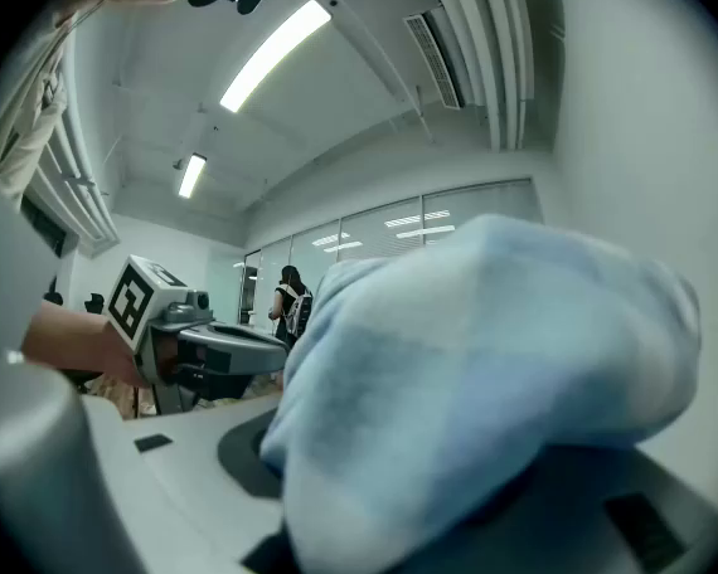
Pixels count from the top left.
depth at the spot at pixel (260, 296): 3.58 metres
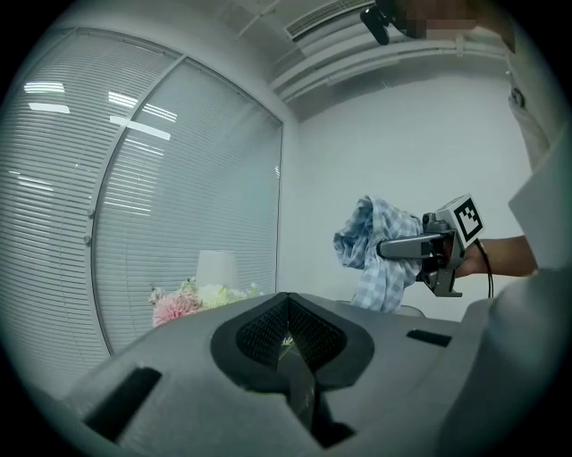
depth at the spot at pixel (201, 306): 0.17 metres
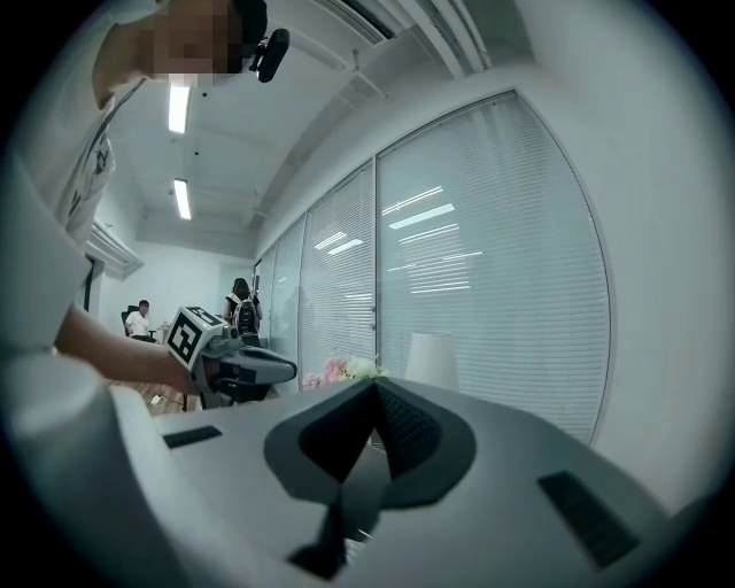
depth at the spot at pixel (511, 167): 0.56 metres
